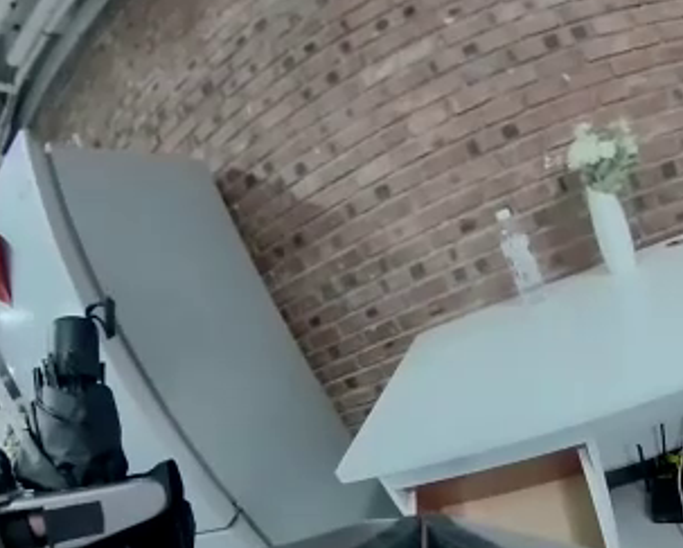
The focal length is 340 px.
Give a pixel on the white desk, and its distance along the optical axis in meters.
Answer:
[679,319], 0.315 meters

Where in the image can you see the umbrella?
[73,400]

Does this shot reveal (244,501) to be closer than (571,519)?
No

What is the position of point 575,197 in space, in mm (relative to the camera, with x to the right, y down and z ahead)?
(561, -216, 721)

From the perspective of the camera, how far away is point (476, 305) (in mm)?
860

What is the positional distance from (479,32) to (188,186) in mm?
823

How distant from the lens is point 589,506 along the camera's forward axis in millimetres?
338

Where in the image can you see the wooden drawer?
(503, 499)

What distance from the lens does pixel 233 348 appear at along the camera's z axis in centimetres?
79.5

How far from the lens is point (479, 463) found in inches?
13.38

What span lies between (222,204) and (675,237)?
1229mm

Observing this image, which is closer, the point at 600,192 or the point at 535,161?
the point at 600,192

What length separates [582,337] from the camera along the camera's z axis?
0.426 metres

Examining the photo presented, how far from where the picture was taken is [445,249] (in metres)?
0.870

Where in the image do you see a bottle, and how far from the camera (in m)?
(512, 253), 0.681 m

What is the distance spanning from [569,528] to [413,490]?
258 millimetres

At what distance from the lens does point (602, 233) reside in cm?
59.8

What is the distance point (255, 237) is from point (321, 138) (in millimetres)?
349

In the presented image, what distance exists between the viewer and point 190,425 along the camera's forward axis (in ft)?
1.956

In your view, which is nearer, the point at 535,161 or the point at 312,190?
the point at 535,161

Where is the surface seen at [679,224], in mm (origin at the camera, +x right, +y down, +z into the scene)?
(837, -178, 614)
